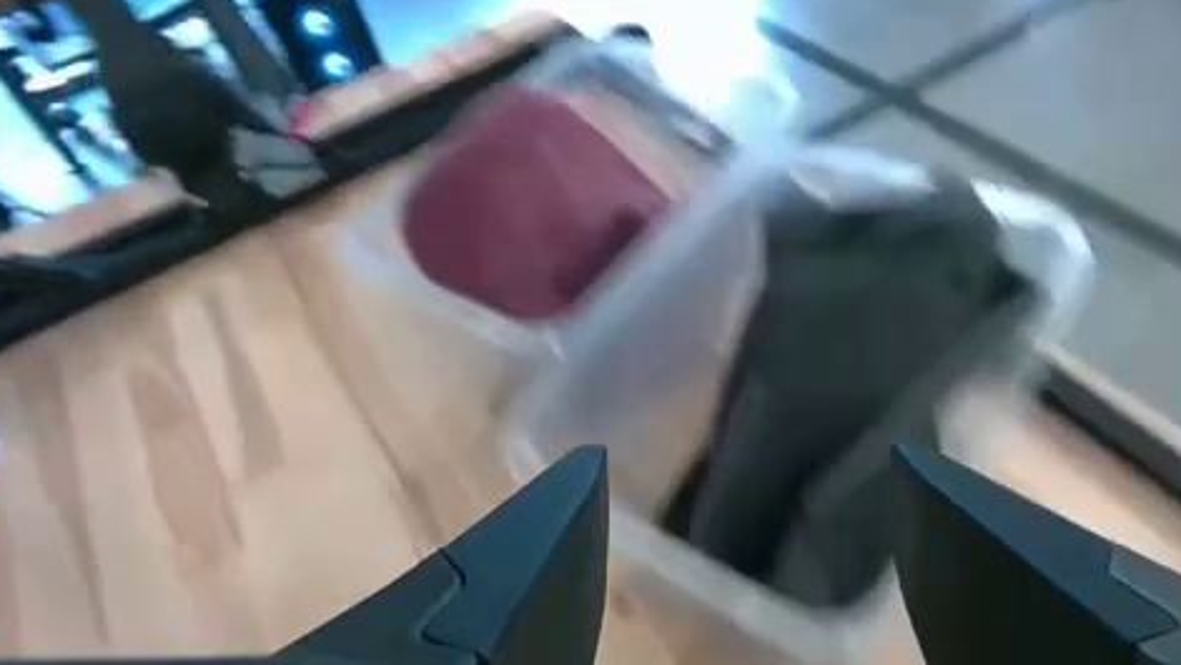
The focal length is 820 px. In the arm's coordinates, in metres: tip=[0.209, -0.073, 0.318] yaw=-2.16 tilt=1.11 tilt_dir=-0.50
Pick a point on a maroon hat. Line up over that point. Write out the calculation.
Maroon hat: pixel (537, 202)
Where the gripper would land: below the picture
Gap right in the picture ≈ -0.139 m
Gap up in the picture ≈ 0.345 m
Picture right, in the arm's axes = (cos(yaw), sin(yaw)) = (cos(-2.16), sin(-2.16)) = (-0.556, -0.831)
Picture up, in the arm's axes = (-sin(yaw), cos(yaw)) = (0.831, -0.556)
Move = gap right * picture right + gap up * picture up = -0.139 * (-0.556, -0.831) + 0.345 * (0.831, -0.556) = (0.364, -0.076) m
New position = tip + move = (0.209, -0.073) + (0.364, -0.076) = (0.573, -0.149) m
Distance to move = sqrt(0.364^2 + (-0.076)^2) = 0.372 m
Lined up already (within 0.02 m)? 0.372 >= 0.02, so no
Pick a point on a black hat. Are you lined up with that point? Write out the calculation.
Black hat: pixel (853, 380)
Where the gripper would land: below the picture
Gap right in the picture ≈ 0.027 m
Gap up in the picture ≈ 0.155 m
Picture right, in the arm's axes = (cos(yaw), sin(yaw)) = (cos(-2.16), sin(-2.16)) = (-0.556, -0.831)
Picture up, in the arm's axes = (-sin(yaw), cos(yaw)) = (0.831, -0.556)
Move = gap right * picture right + gap up * picture up = 0.027 * (-0.556, -0.831) + 0.155 * (0.831, -0.556) = (0.114, -0.109) m
New position = tip + move = (0.209, -0.073) + (0.114, -0.109) = (0.323, -0.182) m
Distance to move = sqrt(0.114^2 + (-0.109)^2) = 0.158 m
Lined up (within 0.02 m)? 0.158 >= 0.02, so no
